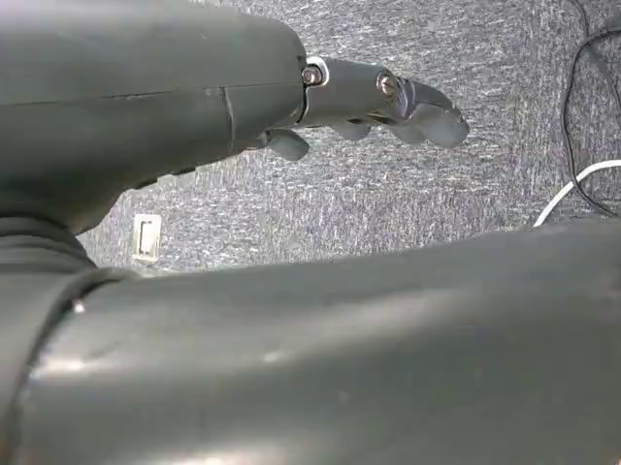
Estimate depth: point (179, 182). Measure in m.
1.015 meters

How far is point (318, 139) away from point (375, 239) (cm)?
23.1 centimeters

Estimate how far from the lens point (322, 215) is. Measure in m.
0.765 meters

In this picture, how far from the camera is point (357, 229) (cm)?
71.8 centimeters

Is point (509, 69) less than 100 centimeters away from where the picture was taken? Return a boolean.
true

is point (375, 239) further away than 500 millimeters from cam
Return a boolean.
true

